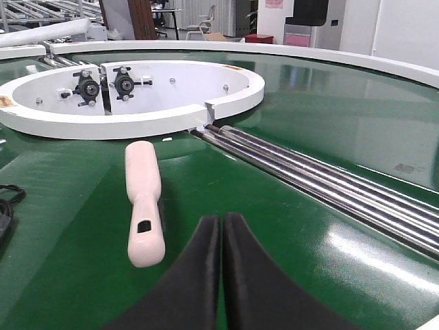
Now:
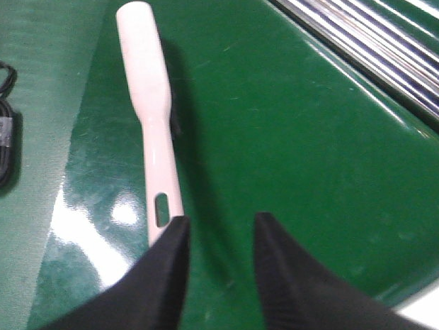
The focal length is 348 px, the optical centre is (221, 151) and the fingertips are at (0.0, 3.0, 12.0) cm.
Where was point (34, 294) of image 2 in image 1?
out of view
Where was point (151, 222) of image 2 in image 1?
[132, 233]
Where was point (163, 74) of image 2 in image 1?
[156, 175]
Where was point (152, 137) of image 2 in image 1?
[141, 201]
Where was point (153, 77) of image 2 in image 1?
[148, 175]
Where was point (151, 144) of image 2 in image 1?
[139, 203]
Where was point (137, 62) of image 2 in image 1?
[136, 169]
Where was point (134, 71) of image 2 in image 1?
[133, 173]
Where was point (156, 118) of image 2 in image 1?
[146, 193]
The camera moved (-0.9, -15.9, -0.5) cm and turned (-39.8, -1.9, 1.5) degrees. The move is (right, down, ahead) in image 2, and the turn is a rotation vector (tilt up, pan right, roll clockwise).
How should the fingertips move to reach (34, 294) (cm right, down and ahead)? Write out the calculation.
Same point in image 1: out of view, so can't triangulate
Depth by eye ≈ 30.1 cm
Right of the camera = (x − centre x) × depth / focal length = (34 − 221) × 30.1 / 348 = -16.2 cm
Down from the camera = (y − centre y) × depth / focal length = (294 − 151) × 30.1 / 348 = 12.4 cm
Offset = (right, down, depth) − fingertips = (-16.2, 12.4, 30.1) − (0.0, 3.0, 12.0) = (-16.2, 9.4, 18.1) cm
Would closing now pinch that exact spot? no
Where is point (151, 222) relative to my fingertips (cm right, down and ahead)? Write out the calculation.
Same point in image 1: (132, 233)
Lens distortion: small
With the camera's turn undone = (132, 233) rotated by (39.8, 1.9, -1.5) degrees = (137, -20)
Disparity in y = -20 − 222 = -242 px
Pixels from centre = -20 − 151 = -171 px
Depth = (focal length × move down − pixels from centre × move ahead) / disparity = (348 × (-15.9) − (-171) × (-0.5)) / (-242) = (-5533.2 − 85.5) / (-242) = -5618.7 / (-242) = 23.2 cm
Right of the camera = (x − centre x) × depth / focal length = (151 − 221) × 23.2 / 348 = -4.7 cm
Down from the camera = (y − centre y) × depth / focal length = (222 − 151) × 23.2 / 348 = 4.7 cm
Offset = (right, down, depth) − fingertips = (-4.7, 4.7, 23.2) − (0.0, 3.0, 12.0) = (-4.7, 1.7, 11.2) cm
Would closing now pinch that exact spot? no
